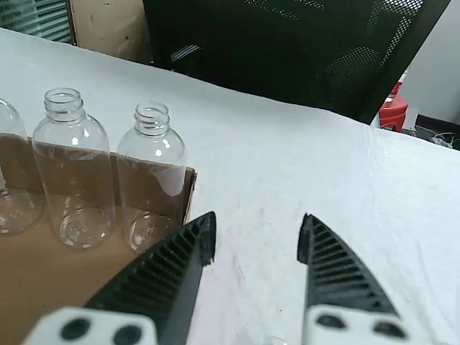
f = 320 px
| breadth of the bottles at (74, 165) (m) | 0.041 |
